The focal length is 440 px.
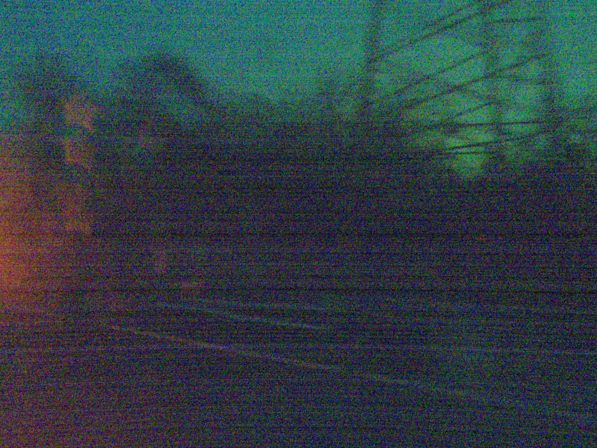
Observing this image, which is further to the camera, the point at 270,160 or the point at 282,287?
the point at 270,160

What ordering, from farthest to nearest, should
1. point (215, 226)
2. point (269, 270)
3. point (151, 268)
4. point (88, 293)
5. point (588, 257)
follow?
point (215, 226) → point (151, 268) → point (269, 270) → point (588, 257) → point (88, 293)

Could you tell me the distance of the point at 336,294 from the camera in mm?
10694

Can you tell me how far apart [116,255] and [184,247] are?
15.4 ft

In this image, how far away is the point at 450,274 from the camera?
12536 mm

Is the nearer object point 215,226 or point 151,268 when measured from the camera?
point 151,268

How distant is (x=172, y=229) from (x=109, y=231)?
6.95m

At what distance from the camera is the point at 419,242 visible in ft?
92.8

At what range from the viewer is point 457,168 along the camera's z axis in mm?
29552

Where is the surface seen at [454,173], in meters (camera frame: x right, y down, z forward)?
(10.35, -3.30, 29.69)

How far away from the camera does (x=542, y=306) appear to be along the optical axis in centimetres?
873

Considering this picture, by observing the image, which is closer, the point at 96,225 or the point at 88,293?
the point at 88,293

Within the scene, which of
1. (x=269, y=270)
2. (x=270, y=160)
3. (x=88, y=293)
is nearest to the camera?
(x=88, y=293)

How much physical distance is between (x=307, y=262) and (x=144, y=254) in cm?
777

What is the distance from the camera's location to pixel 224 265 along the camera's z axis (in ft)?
54.7

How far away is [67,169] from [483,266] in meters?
23.2

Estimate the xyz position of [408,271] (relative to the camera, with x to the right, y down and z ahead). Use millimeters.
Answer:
(3613, 1512, 14601)

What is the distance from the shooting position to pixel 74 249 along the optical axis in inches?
886

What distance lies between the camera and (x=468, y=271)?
13299mm

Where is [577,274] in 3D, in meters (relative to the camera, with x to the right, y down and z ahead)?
(7.01, 1.23, 11.31)

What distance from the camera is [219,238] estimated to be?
1830 centimetres

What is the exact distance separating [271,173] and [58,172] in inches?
601

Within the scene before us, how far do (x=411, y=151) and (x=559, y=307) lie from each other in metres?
15.0
